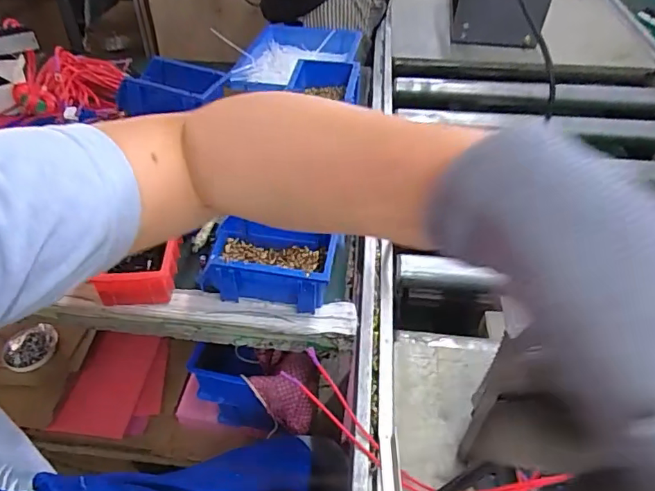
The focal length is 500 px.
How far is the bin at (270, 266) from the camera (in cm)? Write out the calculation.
Edge pixels: (208, 255), (331, 276)
Real span ~ 15.6 cm
Apparent span = sqrt((331 - 208)**2 + (276 - 255)**2) = 125 px
Distance from the camera = focal length * real span / apparent span = 500 * 15.6 / 125 = 62.4 cm
